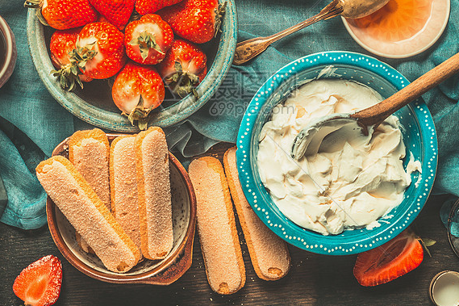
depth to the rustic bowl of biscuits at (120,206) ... 44.5 centimeters
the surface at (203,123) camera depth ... 47.2 centimeters
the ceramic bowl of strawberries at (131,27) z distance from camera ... 40.9 centimeters
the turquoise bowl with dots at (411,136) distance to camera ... 45.8 centimeters
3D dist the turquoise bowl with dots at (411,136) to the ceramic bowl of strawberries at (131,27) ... 25.4 centimeters
